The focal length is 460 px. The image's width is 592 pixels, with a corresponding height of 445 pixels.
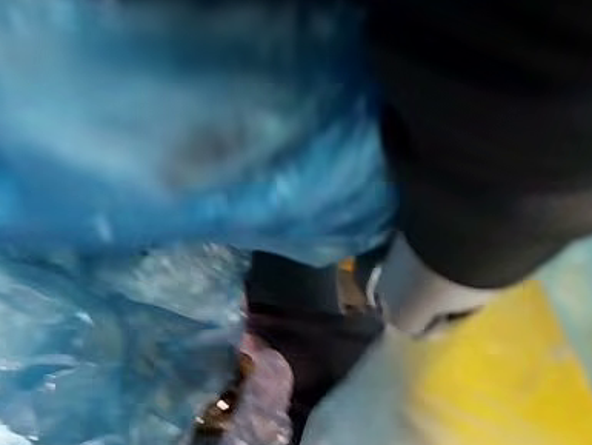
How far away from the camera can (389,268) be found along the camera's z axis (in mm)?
92

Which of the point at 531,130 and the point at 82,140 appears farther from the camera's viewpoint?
the point at 82,140

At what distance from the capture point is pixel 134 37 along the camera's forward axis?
74 mm

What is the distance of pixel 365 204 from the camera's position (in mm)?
91

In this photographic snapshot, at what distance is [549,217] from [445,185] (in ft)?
0.050

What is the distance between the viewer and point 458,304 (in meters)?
0.087

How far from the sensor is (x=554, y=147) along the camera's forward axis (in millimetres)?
55

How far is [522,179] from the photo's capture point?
2.38 inches

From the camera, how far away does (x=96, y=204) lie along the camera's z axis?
9.2 centimetres

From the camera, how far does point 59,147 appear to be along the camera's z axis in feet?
0.281

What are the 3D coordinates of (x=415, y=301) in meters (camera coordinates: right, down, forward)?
(0.024, 0.016, 0.089)

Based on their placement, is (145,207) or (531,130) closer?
(531,130)

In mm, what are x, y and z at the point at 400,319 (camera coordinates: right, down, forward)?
(22, 20, 95)

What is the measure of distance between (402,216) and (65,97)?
5.8 cm

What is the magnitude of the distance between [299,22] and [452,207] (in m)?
0.036

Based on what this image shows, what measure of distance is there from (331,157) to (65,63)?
0.044 m

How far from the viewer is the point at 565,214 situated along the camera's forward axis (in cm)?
6.2

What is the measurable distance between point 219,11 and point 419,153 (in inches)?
1.40

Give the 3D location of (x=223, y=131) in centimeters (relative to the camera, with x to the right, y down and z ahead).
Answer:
(-1.2, -1.5, 8.2)

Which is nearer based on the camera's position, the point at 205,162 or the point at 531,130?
the point at 531,130
